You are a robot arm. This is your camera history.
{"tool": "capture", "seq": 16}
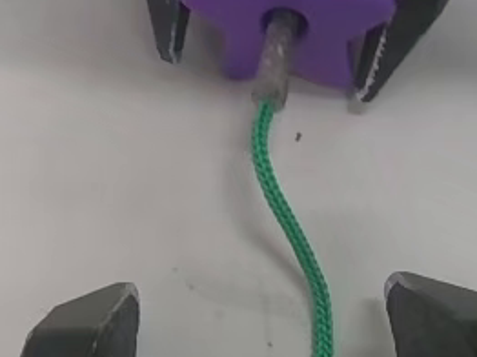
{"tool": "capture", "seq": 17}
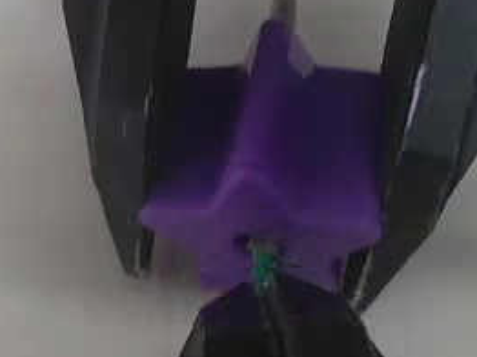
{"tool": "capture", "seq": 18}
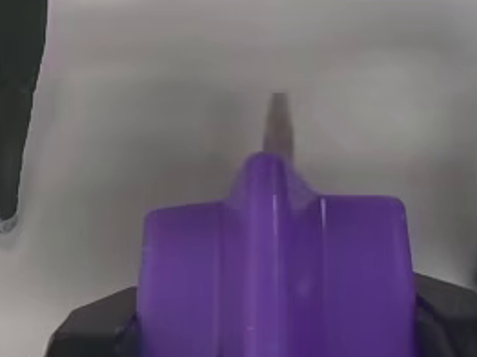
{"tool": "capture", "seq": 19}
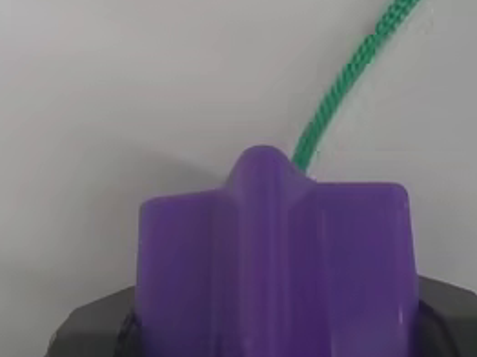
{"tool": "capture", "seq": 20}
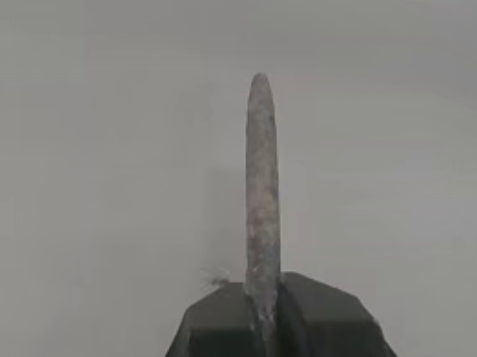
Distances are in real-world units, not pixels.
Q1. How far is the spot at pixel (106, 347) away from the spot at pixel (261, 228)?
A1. 0.031 m

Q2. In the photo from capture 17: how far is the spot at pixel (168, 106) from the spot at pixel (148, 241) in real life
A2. 0.019 m

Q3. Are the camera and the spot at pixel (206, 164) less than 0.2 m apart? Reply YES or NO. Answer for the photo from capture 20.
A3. YES

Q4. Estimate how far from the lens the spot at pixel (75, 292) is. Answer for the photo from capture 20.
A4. 0.115 m

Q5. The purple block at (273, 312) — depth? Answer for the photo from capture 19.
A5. 0.072 m

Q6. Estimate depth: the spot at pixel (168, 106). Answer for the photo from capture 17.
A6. 0.096 m

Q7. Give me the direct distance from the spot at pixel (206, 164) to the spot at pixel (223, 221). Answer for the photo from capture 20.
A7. 0.013 m

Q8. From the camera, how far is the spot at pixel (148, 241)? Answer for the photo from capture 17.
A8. 0.100 m

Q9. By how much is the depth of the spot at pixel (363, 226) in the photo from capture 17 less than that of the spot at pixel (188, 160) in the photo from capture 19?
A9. 0.024 m

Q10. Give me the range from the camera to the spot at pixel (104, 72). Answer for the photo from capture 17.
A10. 0.090 m

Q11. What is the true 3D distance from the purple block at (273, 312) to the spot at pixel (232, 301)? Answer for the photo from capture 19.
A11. 0.005 m

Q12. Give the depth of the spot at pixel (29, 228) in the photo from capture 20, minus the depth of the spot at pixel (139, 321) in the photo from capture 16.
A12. 0.022 m

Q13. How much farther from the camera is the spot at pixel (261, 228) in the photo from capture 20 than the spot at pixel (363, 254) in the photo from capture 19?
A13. 0.021 m

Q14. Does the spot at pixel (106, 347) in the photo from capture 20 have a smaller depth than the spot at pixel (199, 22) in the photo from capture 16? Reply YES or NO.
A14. YES

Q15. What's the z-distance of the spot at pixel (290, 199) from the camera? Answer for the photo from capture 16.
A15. 0.113 m

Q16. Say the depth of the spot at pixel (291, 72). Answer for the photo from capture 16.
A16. 0.121 m

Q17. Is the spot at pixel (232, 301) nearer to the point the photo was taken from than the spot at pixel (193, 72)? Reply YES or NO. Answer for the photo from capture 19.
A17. YES

